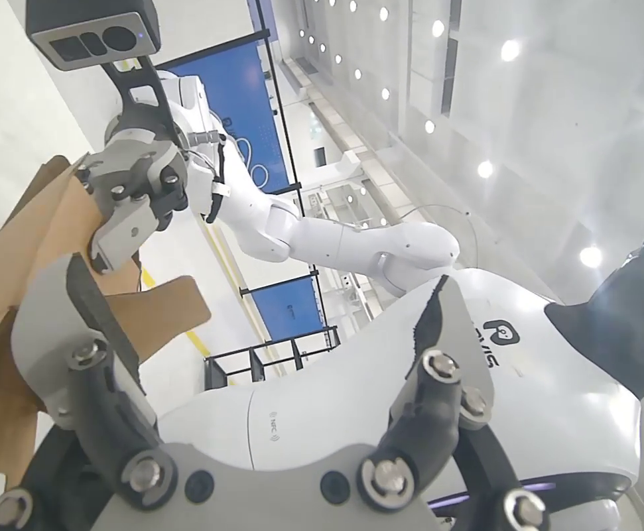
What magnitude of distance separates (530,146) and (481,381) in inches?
195.89

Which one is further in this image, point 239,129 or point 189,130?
point 239,129

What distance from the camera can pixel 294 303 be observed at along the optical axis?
12.649ft

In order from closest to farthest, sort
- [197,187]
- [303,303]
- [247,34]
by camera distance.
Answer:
[197,187] < [247,34] < [303,303]

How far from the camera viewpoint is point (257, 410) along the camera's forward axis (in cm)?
45.3

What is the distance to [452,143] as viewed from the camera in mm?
5143

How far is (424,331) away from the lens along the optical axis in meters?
0.107

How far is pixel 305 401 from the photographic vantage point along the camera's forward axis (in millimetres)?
437

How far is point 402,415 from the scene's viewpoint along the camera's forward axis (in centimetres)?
7.3

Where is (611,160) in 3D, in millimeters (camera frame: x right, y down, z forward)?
(2942, -1066, 3470)

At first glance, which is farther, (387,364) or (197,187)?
(387,364)

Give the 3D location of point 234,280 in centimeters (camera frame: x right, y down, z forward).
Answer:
(-105.4, 17.7, 375.1)

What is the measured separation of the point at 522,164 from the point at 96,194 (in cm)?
506.7

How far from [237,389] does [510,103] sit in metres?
4.907

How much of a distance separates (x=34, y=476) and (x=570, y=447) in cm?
40.9

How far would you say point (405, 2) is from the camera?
4.856 m

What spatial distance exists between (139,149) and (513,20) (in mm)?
4968

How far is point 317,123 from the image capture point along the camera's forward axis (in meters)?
6.708

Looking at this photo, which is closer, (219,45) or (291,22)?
(219,45)

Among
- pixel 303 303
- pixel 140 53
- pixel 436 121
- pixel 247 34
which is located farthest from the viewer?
pixel 436 121

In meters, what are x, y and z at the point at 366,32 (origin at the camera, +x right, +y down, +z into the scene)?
(0.830, -4.280, 5.831)

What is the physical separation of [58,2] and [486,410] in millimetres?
256

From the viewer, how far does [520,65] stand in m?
3.858
